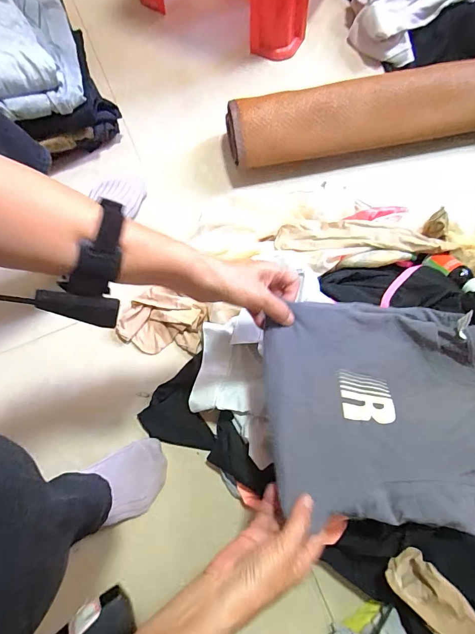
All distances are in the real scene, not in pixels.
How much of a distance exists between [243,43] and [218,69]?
0.07 metres

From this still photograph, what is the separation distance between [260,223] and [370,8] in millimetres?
461

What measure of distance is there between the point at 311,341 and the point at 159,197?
0.41 m

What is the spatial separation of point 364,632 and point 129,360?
0.49 m

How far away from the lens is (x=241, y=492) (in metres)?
0.52

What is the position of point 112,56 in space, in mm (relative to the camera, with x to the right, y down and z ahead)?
(-251, -522, 754)

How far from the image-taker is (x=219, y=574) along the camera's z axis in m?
0.33

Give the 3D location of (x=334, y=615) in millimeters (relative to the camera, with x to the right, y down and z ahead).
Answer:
(131, 404, 484)

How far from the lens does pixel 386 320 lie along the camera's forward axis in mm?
463

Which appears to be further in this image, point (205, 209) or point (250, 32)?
point (250, 32)

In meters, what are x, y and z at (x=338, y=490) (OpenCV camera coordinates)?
(0.110, 0.190, 0.392)

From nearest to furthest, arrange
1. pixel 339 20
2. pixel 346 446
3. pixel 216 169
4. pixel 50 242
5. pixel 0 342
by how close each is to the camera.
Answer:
pixel 50 242, pixel 346 446, pixel 0 342, pixel 216 169, pixel 339 20

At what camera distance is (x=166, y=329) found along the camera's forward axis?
59.7cm

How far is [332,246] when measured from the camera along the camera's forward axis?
0.55 m

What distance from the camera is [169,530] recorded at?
521 mm

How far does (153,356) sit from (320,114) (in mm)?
488

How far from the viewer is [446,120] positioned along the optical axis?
2.039ft

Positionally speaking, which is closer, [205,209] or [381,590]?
[381,590]

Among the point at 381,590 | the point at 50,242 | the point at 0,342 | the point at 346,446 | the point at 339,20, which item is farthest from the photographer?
the point at 339,20

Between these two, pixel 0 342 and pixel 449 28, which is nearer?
pixel 0 342

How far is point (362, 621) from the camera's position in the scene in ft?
1.54

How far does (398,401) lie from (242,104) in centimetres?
51.7

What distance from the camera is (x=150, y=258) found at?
33.8 cm
